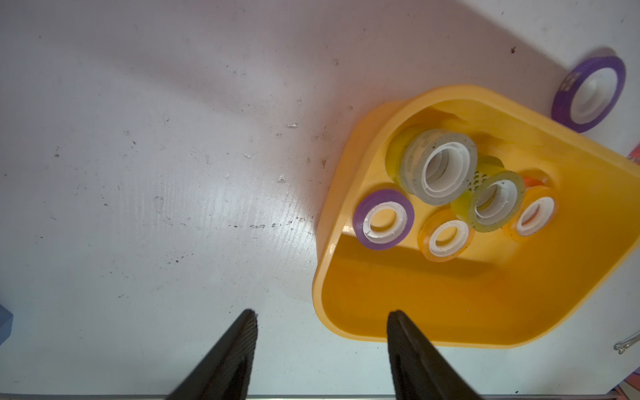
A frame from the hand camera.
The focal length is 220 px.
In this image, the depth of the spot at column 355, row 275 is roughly 8.2 inches.
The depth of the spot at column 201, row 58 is 5.3 inches.
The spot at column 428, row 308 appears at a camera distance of 8.2 inches.
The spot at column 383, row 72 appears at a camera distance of 6.1 inches.
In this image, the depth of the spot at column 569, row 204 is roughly 8.2 inches.
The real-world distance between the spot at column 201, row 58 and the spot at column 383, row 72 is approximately 4.6 inches.
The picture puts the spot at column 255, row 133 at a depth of 6.1 inches.
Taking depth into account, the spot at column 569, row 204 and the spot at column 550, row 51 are 5.2 inches apart.
